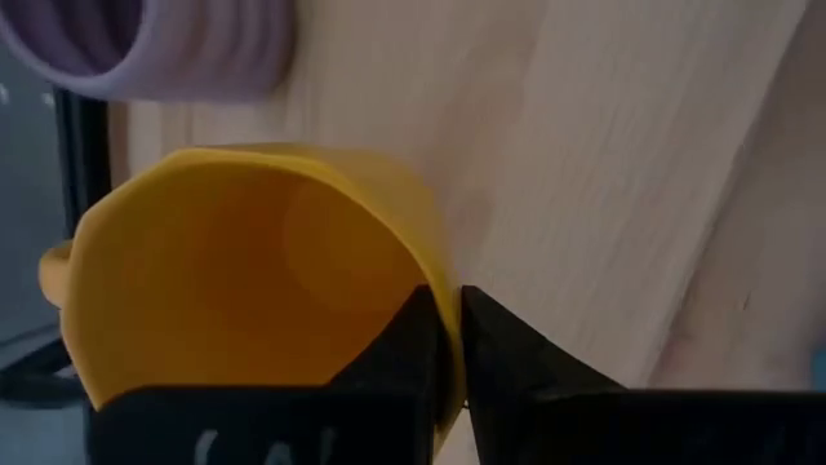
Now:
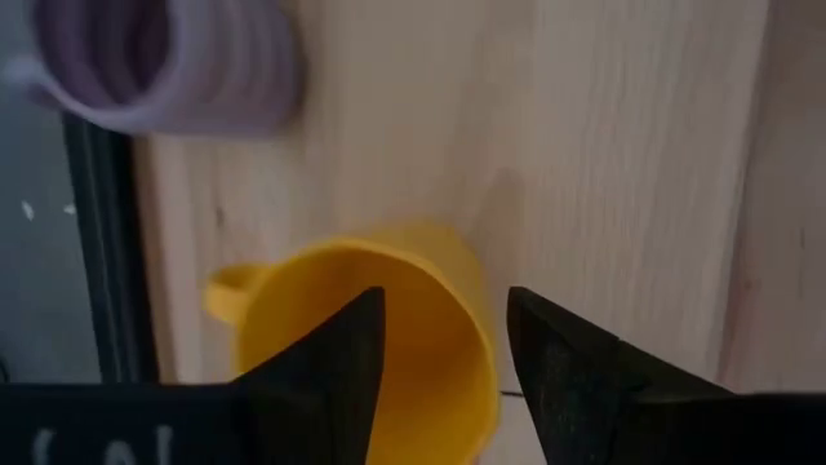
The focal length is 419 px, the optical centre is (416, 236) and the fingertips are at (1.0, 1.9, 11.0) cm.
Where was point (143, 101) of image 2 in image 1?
[121, 62]
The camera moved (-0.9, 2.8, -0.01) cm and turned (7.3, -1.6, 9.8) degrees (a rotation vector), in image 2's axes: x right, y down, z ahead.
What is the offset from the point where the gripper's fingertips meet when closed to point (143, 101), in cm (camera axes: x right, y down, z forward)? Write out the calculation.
Match in image 1: (121, 62)
Lens distortion: small
With the camera's turn undone = (121, 62) rotated by (-7.3, 1.6, -9.8) degrees = (129, 172)
Shift in y = 172 − 101 = 71 px
Pixels from centre = 172 − 236 = -64 px
Depth = (focal length × move down − pixels from centre × move ahead) ÷ shift = (419 × 2.8 − (-64) × (-0.01)) ÷ 71 = (1173.2 − 0.64) ÷ 71 = 1172.56 ÷ 71 = 16.5 cm
Right of the camera ≈ -10.9 cm
Down from the camera ≈ -5.4 cm
From the fingertips = (right, down, depth) − fingertips = (-10.9, -5.4, 16.5) − (1.0, 1.9, 11.0) = (-11.9, -7.3, 5.5) cm
Would the fingertips close on that exact spot? no
